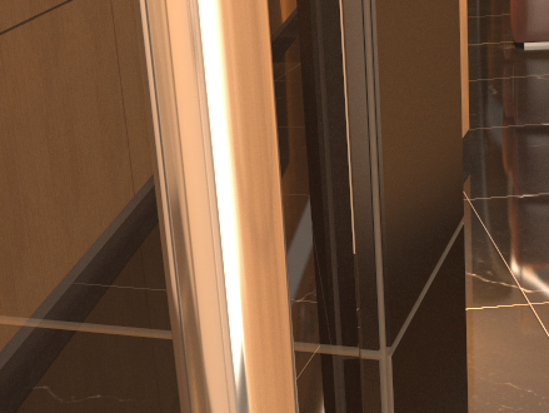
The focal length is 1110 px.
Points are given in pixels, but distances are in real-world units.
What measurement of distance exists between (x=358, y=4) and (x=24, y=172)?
743 millimetres

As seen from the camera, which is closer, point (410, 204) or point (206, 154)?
point (206, 154)

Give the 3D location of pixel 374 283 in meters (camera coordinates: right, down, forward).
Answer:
(0.10, 0.08, 1.08)

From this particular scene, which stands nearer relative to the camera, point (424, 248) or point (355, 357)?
point (355, 357)

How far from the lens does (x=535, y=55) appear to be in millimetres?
6709

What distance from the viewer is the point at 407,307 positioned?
1.17 metres

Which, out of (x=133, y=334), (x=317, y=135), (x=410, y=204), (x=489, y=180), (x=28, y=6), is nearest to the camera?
(x=28, y=6)

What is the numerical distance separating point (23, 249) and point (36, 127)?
0.11 feet

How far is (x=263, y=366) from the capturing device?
22cm

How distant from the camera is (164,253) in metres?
0.22

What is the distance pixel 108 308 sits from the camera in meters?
0.35

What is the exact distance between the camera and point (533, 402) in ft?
9.27

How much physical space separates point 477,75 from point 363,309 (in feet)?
17.7

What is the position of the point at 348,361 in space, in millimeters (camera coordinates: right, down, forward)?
(67, 140, 1003)

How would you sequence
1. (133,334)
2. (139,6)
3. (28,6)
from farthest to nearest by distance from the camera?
(133,334), (28,6), (139,6)

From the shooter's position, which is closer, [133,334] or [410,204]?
[133,334]

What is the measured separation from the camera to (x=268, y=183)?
210mm

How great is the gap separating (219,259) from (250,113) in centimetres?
3

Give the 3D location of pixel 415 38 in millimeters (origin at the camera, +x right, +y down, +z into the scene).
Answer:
(148, -176, 1155)

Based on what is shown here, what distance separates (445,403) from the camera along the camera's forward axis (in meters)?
1.40

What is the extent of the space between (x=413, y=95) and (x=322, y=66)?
315mm

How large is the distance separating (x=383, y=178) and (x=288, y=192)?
37 centimetres

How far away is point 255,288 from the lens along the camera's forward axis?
213 mm
